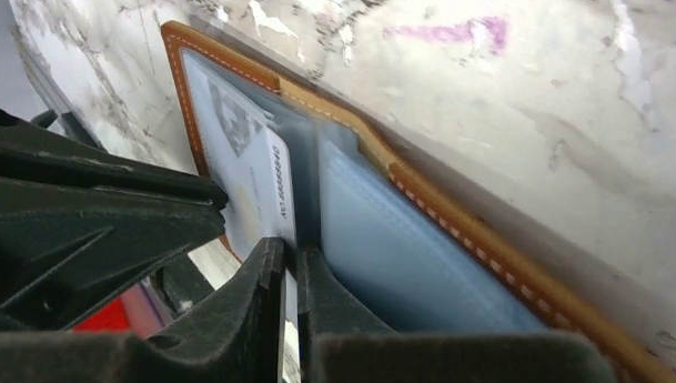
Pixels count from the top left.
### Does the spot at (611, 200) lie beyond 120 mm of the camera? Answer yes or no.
No.

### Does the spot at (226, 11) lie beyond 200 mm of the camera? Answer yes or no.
No.

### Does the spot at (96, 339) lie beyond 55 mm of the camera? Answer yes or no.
No.

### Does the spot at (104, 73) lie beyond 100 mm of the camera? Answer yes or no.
Yes.

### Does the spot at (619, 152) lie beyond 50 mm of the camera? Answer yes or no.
Yes.

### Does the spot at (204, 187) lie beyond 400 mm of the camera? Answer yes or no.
No.

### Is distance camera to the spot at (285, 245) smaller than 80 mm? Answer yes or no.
No.

